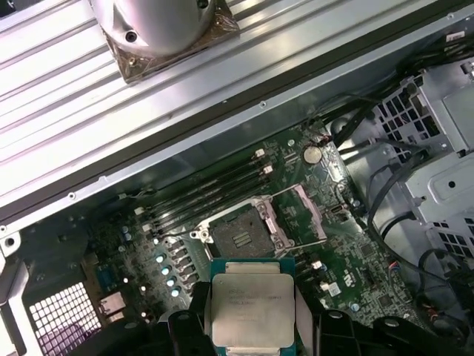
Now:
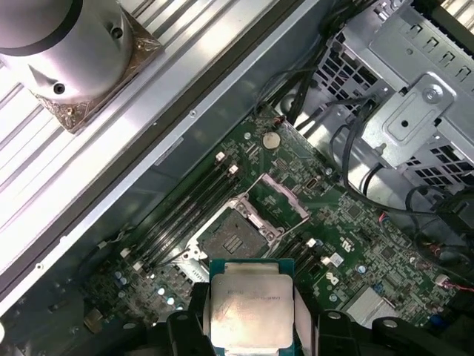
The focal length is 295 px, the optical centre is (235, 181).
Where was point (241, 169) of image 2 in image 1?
[275, 172]
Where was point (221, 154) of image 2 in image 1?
[261, 151]
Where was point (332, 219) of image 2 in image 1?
[343, 250]
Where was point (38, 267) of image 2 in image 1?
[70, 196]
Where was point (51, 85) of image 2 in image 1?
[125, 31]
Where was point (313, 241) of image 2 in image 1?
[319, 264]
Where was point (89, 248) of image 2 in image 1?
[110, 195]
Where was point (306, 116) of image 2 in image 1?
[352, 144]
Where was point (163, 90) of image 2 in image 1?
[225, 72]
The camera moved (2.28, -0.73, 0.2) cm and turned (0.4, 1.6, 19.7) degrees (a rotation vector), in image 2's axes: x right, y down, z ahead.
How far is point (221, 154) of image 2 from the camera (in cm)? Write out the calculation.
Match in image 1: (261, 151)
Lens distortion: small
Without the rotation = (261, 151) rotated by (-0.4, -1.6, -19.7) degrees = (242, 147)
Shift in x = 242 - 221 = 21 px
Pixels from centre = 242 - 235 = 7 px
Depth = (focal length * move right - pixels from centre * move ahead) / shift = (295 * 2.28 - 7 * 0.2) / 21 = (672.6 - 1.4) / 21 = 671.2 / 21 = 32.0 cm
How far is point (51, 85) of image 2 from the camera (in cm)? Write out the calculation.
Match in image 1: (125, 31)
Lens distortion: small
Without the rotation = (125, 31) rotated by (-0.4, -1.6, -19.7) degrees = (72, 79)
Shift in x = 72 - 51 = 21 px
Pixels from centre = 72 - 235 = -163 px
Depth = (focal length * move right - pixels from centre * move ahead) / shift = (295 * 2.28 - (-163) * 0.2) / 21 = (672.6 - (-32.6)) / 21 = 705.2 / 21 = 33.6 cm
